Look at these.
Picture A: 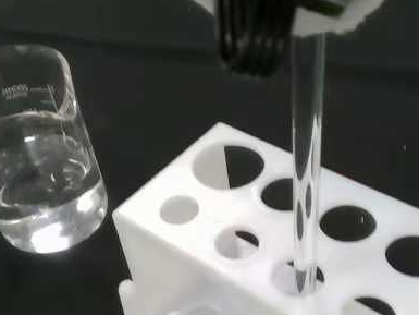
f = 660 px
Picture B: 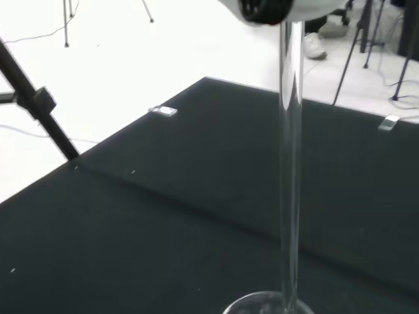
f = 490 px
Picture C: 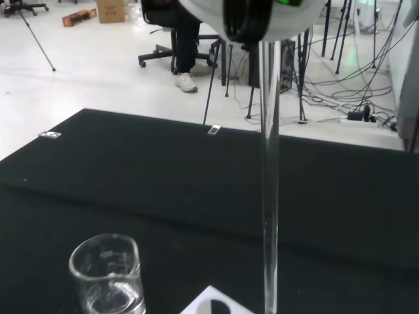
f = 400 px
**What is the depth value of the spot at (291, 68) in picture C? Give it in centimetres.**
305.9 cm

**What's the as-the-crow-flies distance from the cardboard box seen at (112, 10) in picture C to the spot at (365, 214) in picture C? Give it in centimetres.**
500.8 cm

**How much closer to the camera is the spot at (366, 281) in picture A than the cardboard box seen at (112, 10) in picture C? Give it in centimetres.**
478.3 cm

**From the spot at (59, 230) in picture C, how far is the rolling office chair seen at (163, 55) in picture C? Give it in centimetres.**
332.5 cm

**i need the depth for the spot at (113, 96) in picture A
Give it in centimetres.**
48.8 cm

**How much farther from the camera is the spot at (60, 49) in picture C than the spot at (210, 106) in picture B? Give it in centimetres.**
338.0 cm

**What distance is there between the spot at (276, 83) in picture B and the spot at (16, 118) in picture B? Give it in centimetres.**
136.9 cm

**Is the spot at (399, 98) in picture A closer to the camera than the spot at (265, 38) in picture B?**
Yep

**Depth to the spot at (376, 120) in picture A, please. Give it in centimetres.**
43.4 cm

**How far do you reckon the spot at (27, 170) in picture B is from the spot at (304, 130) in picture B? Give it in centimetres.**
162.5 cm

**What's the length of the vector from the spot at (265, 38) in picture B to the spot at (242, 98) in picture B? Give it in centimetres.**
256.9 cm

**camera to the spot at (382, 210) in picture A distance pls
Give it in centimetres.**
25.8 cm

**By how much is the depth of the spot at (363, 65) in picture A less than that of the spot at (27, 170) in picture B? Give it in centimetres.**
160.4 cm

